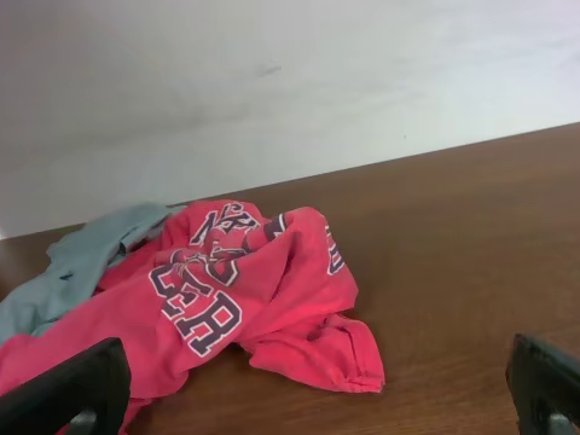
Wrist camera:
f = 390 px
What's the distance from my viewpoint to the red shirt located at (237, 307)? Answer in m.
around 0.297 m
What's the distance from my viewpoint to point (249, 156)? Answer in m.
around 0.615 m
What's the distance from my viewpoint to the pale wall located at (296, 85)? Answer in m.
around 0.560 m
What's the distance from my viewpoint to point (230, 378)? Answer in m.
around 0.310 m
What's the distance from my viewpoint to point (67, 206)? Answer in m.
around 0.663 m
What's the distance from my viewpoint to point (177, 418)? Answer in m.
around 0.290 m
